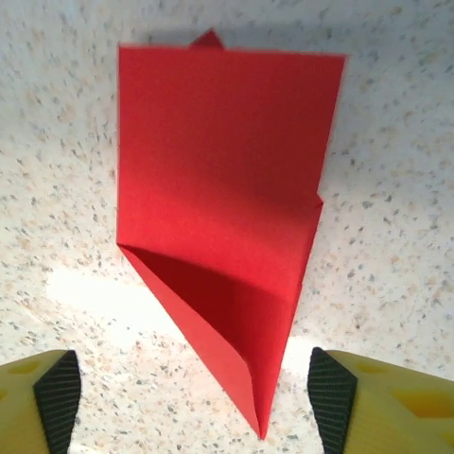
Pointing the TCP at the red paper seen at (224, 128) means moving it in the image up.
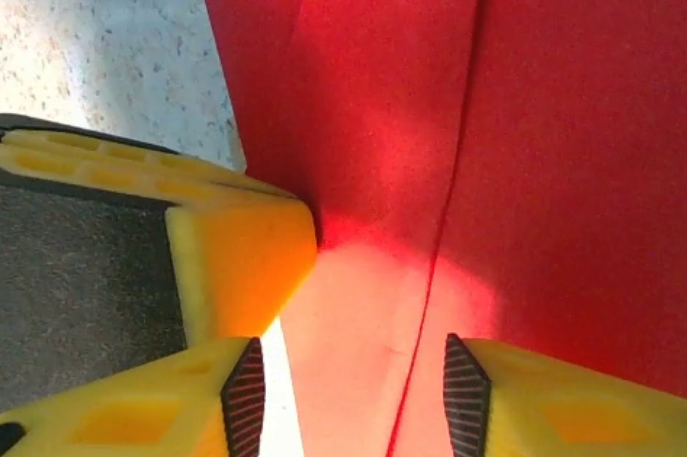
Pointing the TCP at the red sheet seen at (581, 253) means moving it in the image up.
